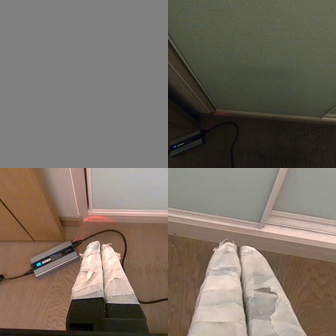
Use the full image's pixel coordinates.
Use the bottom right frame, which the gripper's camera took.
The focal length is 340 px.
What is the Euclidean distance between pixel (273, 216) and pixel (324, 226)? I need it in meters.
Around 0.117 meters
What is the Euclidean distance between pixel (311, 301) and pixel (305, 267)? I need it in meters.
Around 0.090 meters
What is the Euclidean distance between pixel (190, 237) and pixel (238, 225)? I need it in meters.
Around 0.134 meters
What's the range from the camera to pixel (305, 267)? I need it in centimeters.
Around 86.7 centimeters
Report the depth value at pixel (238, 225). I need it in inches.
Around 31.2 inches
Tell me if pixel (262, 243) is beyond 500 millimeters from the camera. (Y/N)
Y
